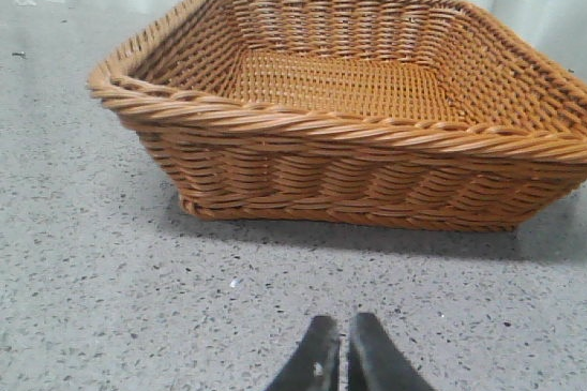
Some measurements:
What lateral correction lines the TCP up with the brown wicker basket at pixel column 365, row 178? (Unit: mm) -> Something like 12mm right.
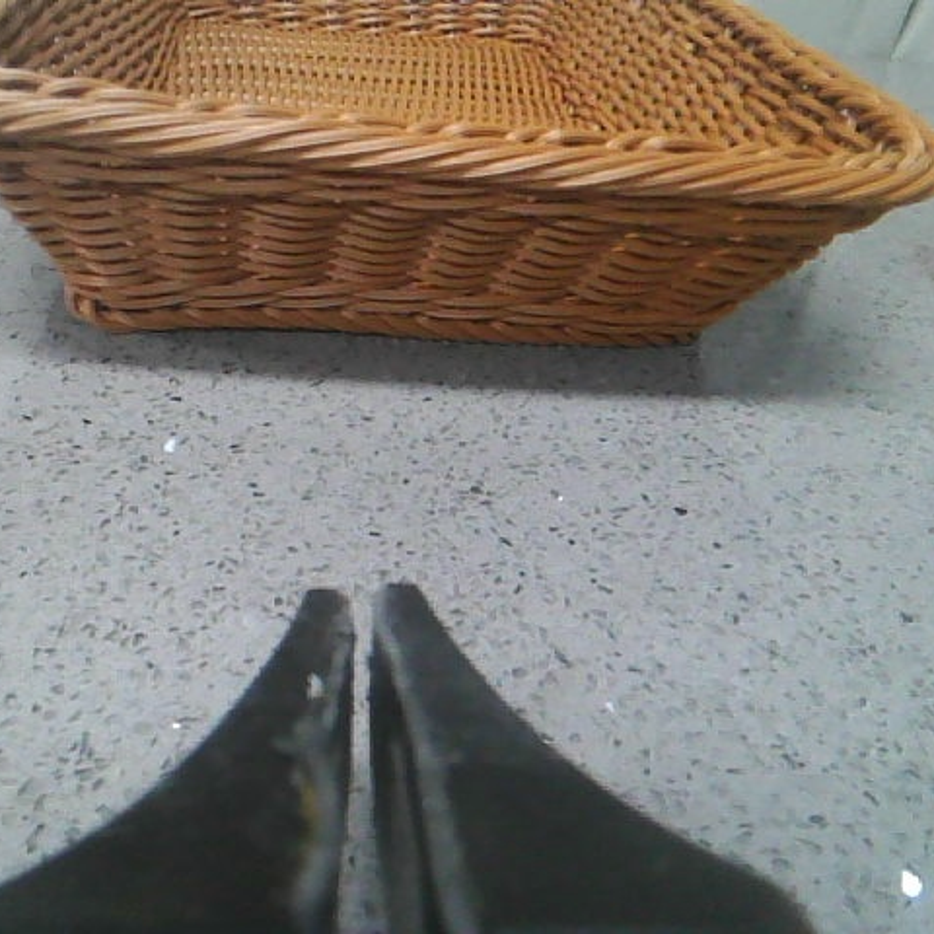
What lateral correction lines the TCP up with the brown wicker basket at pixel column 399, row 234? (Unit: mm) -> Something like 11mm right.
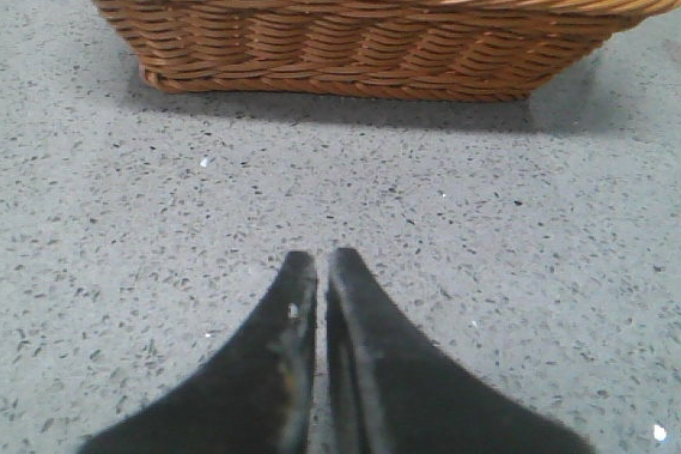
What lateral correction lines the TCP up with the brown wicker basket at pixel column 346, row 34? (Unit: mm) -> Something like 12mm right.
